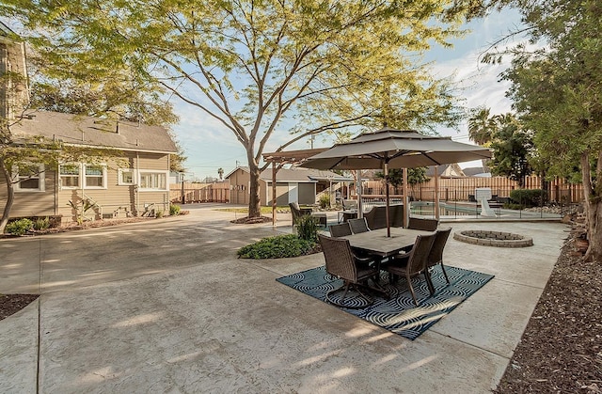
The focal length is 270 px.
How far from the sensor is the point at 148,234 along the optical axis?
362 inches

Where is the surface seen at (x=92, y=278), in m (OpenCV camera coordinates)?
(-3.63, 1.43, 4.76)

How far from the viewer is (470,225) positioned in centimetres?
984

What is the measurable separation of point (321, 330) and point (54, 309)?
342 cm

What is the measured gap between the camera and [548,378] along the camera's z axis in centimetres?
212

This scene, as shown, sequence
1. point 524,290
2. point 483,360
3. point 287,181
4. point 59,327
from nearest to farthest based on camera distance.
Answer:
point 483,360 → point 59,327 → point 524,290 → point 287,181

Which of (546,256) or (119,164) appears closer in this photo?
(546,256)

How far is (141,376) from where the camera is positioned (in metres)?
2.23

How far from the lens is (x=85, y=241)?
27.0 ft

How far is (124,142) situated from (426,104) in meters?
13.6

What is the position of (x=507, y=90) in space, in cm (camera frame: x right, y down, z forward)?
(565, -291, 746)

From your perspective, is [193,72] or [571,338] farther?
[193,72]

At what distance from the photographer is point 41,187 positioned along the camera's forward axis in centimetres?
1070

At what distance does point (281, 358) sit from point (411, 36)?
8788 millimetres

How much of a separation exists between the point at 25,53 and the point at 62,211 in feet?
19.4

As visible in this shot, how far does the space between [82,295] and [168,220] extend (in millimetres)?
9750

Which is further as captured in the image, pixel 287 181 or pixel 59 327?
pixel 287 181

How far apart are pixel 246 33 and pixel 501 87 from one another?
7656 mm

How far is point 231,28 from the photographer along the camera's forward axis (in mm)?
8680

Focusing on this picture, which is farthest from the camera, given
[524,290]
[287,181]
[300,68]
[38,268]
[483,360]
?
[287,181]

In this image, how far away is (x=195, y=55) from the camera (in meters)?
8.60

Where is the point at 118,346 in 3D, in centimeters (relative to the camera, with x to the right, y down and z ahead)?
(-178, 146, 266)

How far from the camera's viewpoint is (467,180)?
902 inches
